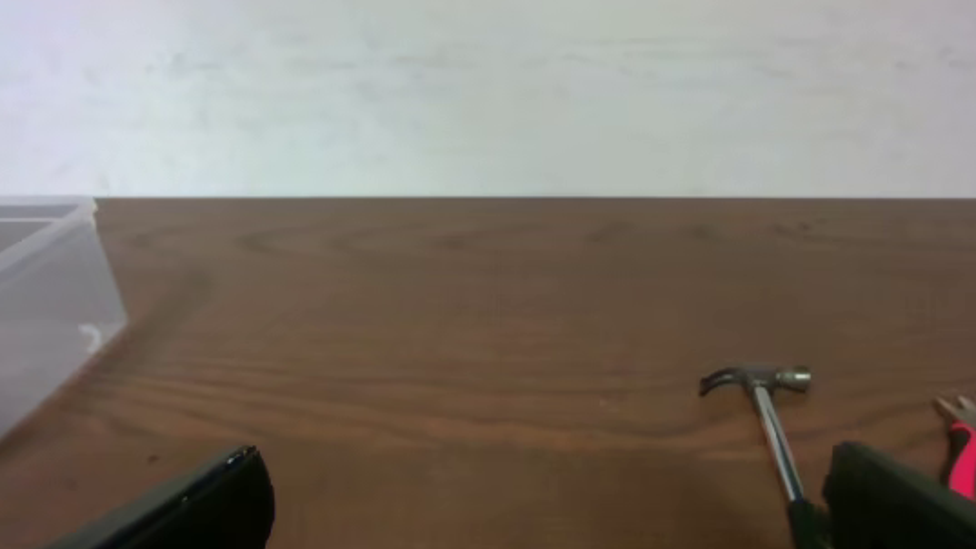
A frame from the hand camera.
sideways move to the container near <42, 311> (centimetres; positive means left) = 29.9
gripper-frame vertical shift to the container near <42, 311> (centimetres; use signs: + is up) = -9.4
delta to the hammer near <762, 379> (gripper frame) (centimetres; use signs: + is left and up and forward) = (-13.4, -13.2, 22.4)
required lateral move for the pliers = right
